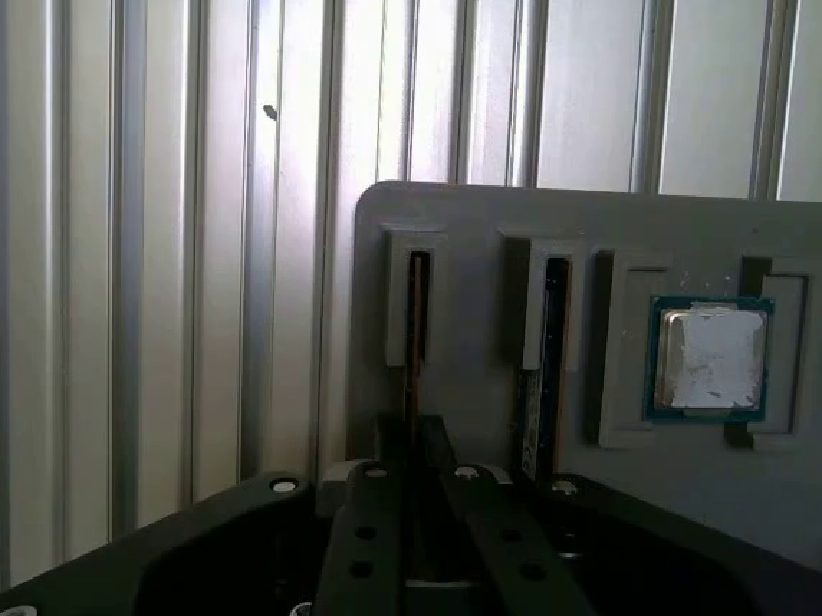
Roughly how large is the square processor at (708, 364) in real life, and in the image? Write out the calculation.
Real size ≈ 3.6 cm
Opposite edges: (707, 419), (710, 297)
Size in the image = √((710 - 707)² + (419 - 297)²) = 122 px
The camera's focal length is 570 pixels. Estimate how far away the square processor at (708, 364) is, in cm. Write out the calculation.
Depth = focal length · real size / size in the image = 570 · 3.6 / 122 = 16.8 cm
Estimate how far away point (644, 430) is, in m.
0.17
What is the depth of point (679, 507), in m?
0.18
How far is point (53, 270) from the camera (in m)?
0.17
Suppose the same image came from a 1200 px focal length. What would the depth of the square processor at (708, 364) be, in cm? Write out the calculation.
Depth = focal length · real size / size in the image = 1200 · 3.6 / 122 = 35.4 cm
